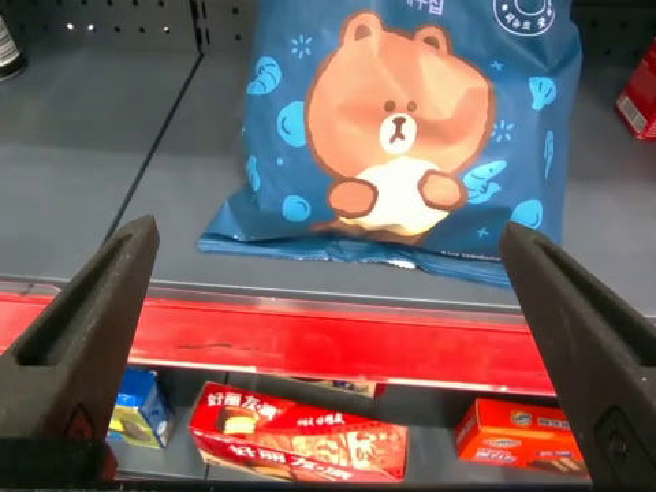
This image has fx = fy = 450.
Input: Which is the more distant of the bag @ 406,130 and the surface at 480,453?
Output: The surface at 480,453.
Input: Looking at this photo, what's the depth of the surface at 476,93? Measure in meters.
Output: Around 0.177 m.
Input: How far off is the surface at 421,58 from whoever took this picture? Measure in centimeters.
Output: Around 17.2 cm.
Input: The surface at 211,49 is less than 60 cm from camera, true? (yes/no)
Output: Yes.
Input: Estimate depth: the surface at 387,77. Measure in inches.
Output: Around 6.8 in.
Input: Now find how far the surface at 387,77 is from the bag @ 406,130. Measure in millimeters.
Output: Around 22 mm.
